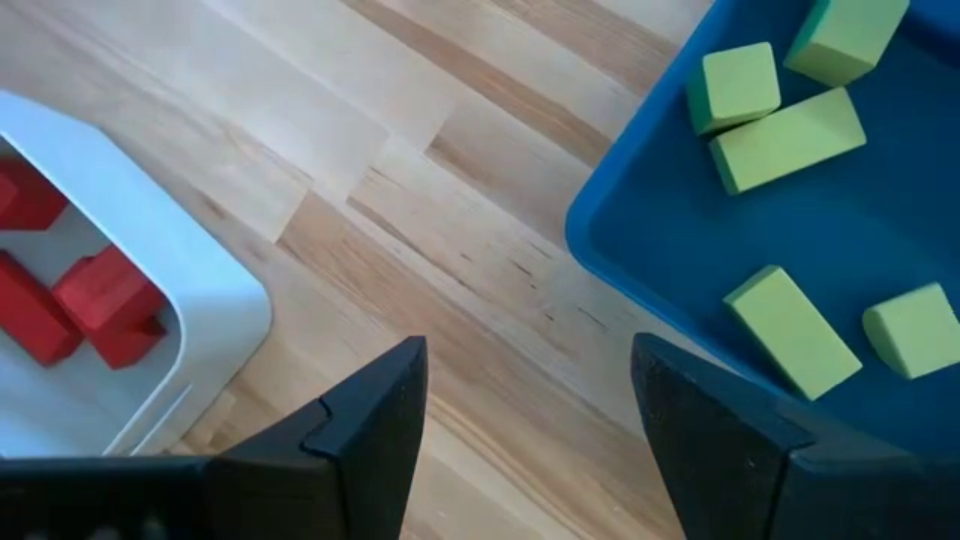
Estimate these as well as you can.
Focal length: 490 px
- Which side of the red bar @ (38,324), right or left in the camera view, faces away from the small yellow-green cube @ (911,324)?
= left
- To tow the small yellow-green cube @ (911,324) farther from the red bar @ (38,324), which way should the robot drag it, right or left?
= right
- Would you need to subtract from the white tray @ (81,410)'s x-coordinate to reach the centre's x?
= no
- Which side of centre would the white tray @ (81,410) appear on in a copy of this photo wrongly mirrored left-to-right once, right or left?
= right
